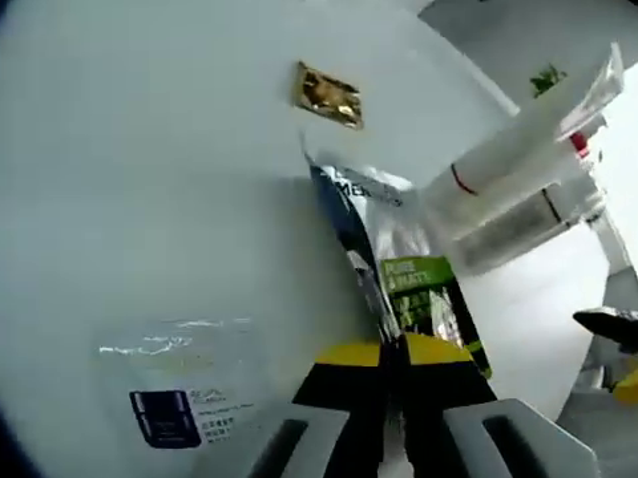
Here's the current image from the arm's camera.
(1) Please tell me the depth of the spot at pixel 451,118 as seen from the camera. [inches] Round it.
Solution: 14
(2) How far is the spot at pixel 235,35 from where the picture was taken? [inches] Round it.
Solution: 7
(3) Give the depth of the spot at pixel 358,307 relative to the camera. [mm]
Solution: 138
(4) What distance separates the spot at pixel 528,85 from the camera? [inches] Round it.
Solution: 64
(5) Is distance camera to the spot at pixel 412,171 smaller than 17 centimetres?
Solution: Nope.
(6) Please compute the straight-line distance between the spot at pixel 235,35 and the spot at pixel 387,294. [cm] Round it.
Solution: 23
